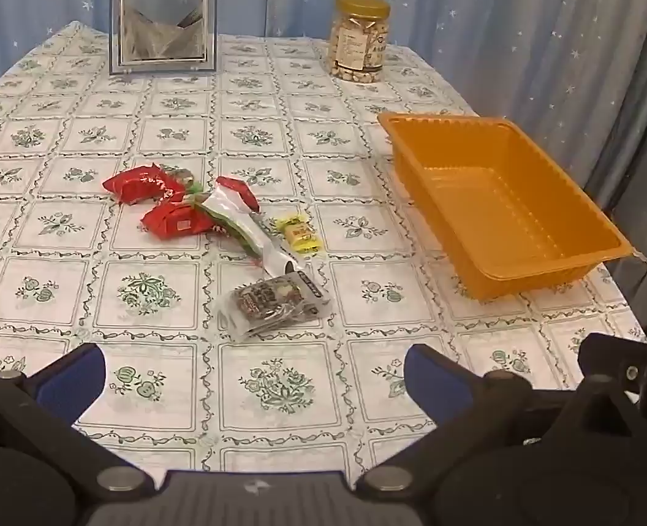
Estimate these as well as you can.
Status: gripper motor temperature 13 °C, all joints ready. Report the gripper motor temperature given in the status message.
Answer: 13 °C
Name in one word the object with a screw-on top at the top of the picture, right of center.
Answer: Jar
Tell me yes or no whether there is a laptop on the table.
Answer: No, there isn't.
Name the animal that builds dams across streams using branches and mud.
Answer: The beaver
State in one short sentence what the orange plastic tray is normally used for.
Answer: It is used for holding or carrying small items.
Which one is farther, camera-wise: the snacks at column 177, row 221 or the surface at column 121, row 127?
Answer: surface at column 121, row 127
